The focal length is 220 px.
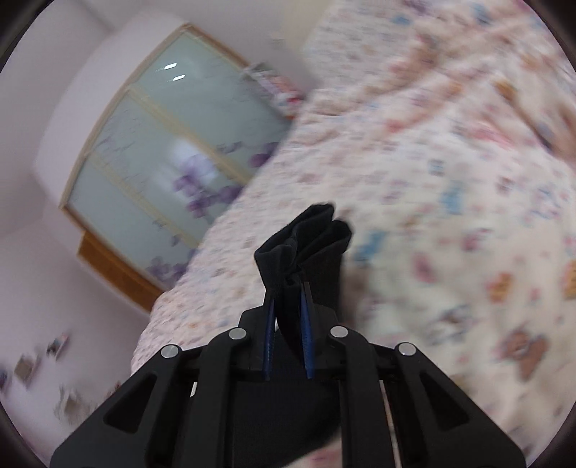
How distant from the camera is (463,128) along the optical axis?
188 mm

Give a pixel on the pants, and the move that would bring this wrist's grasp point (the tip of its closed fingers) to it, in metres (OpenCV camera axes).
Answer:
[310, 238], offset (0.014, -0.035, 0.022)

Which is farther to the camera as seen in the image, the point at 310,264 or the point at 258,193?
the point at 258,193

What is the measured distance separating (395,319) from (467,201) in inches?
5.03

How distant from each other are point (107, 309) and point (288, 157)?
3.28 m

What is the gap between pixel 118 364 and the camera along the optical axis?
179.7 cm

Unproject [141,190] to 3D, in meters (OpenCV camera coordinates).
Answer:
(-1.493, -0.459, 1.892)

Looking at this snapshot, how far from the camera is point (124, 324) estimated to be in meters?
2.39

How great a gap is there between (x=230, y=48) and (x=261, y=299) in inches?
91.79

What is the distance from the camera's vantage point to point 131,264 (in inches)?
83.18

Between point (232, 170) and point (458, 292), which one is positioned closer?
point (458, 292)

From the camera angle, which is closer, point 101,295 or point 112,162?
point 112,162

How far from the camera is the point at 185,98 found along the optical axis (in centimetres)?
170.6

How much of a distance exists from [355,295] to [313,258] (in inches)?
4.10

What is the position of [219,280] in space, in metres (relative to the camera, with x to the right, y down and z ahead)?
(-0.192, 0.129, 0.603)

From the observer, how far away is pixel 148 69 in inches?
58.40

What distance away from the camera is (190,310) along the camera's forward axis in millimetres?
752

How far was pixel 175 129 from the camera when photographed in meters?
1.79
